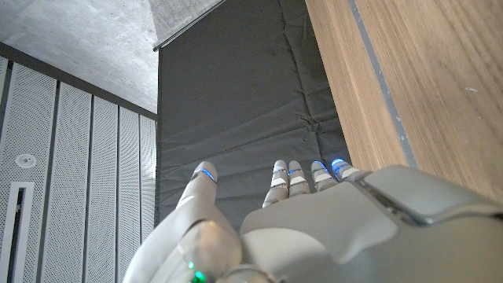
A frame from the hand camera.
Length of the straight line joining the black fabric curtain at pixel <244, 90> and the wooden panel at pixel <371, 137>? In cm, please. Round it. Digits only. 56
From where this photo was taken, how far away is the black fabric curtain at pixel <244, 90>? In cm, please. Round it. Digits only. 76
